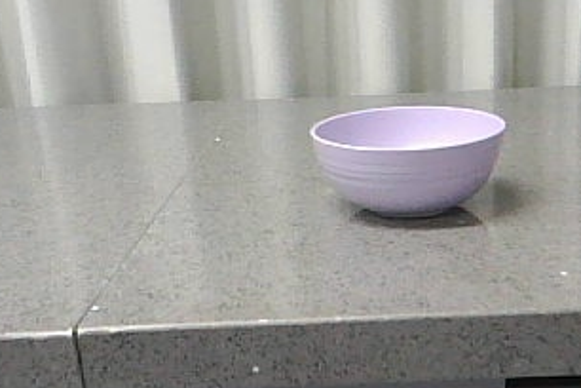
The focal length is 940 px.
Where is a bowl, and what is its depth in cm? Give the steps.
Location: (403, 160)
Edge pixels: (319, 160), (494, 160)
Apparent span = 494 - 319 = 175 px
Real span: about 11.5 cm
Distance from the camera = focal length * real span / apparent span = 940 * 11.5 / 175 = 61.8 cm
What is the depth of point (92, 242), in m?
0.62
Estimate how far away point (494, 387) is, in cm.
52.1
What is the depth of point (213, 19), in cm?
108.8
